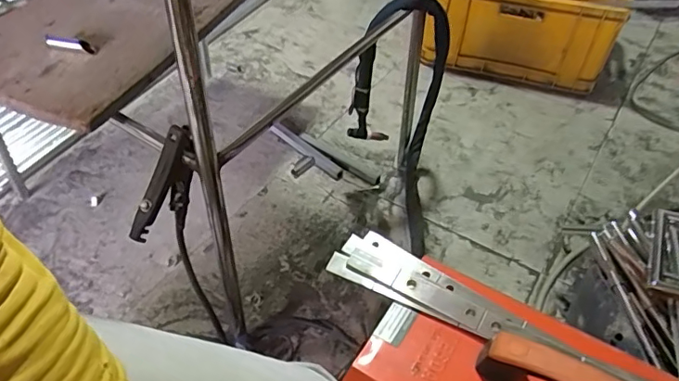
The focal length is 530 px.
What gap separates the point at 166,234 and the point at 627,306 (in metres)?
0.865

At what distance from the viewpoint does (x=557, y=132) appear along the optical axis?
1.435m

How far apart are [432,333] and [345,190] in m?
0.695

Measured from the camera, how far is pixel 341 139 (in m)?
1.366

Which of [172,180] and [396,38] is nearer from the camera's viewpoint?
[172,180]

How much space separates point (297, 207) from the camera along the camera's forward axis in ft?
3.917

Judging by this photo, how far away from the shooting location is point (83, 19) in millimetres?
825

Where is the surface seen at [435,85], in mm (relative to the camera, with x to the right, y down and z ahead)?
(212, -232, 1179)

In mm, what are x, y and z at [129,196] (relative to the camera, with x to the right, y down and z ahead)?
(-474, 13, 1184)

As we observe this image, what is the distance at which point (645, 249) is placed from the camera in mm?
830

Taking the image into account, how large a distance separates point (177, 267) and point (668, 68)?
5.125 feet

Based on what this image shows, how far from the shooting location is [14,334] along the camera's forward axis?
0.951ft

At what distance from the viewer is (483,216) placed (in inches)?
47.17

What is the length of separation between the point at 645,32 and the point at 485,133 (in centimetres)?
88.3

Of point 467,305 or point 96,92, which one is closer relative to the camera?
point 467,305

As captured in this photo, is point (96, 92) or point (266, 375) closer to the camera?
point (266, 375)

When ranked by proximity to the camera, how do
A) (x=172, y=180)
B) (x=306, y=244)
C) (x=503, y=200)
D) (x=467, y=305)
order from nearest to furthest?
(x=467, y=305) < (x=172, y=180) < (x=306, y=244) < (x=503, y=200)

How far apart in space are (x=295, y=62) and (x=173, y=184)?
3.576 ft

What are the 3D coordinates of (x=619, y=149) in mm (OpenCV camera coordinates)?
(722, -105, 1387)

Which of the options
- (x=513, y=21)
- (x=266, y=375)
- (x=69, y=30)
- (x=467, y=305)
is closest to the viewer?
(x=266, y=375)

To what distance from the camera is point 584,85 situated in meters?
1.546

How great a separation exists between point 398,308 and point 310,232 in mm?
576

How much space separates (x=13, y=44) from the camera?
0.765 m
